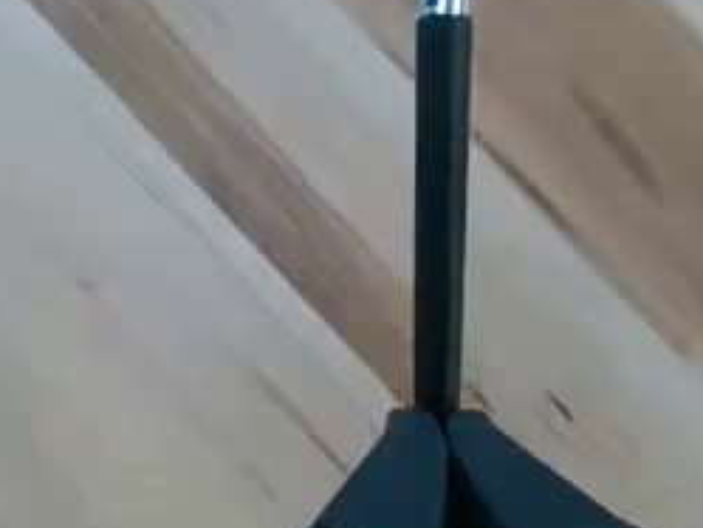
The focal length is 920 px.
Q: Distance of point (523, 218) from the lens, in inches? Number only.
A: 6.8
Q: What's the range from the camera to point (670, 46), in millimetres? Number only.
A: 170
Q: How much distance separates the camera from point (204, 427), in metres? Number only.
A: 0.182
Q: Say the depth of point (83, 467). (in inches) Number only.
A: 7.3
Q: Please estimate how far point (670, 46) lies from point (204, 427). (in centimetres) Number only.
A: 11.5
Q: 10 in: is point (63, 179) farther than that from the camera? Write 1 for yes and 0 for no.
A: 0
